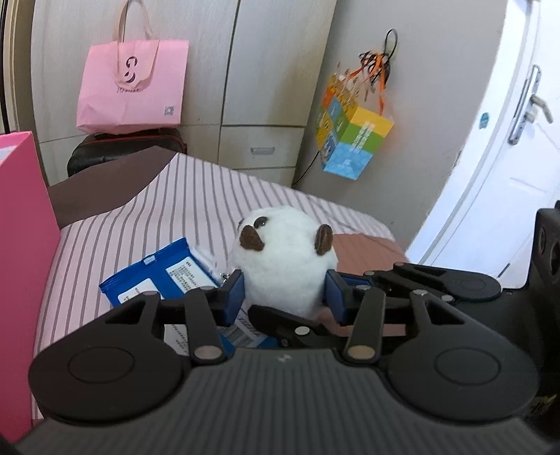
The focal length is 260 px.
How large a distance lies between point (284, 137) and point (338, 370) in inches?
34.15

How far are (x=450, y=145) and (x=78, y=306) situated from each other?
1.756ft

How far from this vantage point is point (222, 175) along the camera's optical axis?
0.990 ft

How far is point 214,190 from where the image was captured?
0.897ft

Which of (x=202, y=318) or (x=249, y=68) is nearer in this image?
(x=202, y=318)

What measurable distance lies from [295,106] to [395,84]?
0.39 meters

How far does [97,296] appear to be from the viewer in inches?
5.64

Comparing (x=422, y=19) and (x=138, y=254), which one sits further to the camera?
(x=422, y=19)

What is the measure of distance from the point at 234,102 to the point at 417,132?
1.693 ft

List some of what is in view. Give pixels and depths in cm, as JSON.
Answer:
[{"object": "blue wipes pack", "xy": [165, 277], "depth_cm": 15.1}, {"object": "colourful gift bag", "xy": [354, 137], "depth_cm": 50.9}, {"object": "pink paper bag", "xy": [131, 88], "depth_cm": 49.3}, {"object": "white door", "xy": [497, 140], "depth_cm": 35.6}, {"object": "round white plush toy", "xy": [280, 259], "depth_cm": 13.3}]

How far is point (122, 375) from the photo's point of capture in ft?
0.15

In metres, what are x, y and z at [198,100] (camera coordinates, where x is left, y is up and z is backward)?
(0.237, 0.330, -0.665)

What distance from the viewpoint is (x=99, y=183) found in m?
0.24

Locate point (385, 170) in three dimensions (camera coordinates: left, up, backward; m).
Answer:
(-0.224, 0.100, -0.530)

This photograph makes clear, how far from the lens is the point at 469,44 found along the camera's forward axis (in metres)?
0.29

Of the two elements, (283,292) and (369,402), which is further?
(283,292)

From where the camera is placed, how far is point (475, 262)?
0.64 m

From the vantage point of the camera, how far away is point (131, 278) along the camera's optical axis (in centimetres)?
14.6
